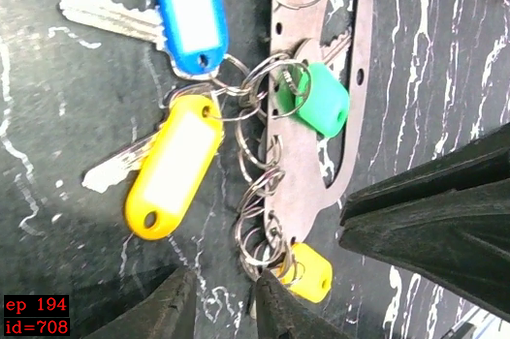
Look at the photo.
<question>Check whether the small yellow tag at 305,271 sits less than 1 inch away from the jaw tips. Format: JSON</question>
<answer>{"result": false}</answer>
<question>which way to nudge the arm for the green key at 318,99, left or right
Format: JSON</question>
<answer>{"result": "right"}</answer>
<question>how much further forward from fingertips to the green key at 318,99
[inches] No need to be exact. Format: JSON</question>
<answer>{"result_in": 3}</answer>
